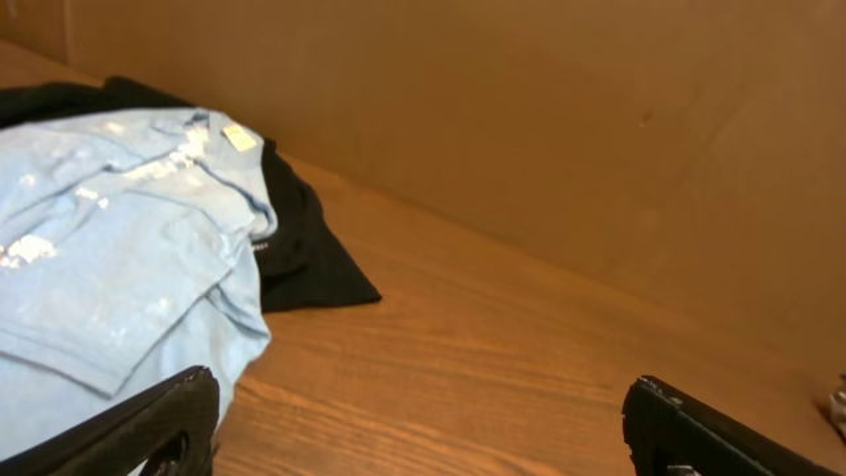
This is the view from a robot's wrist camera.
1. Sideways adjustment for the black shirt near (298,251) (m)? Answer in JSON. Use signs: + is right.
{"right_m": -0.115}
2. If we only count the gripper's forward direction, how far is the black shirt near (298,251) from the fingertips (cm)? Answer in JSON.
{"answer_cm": 27.7}
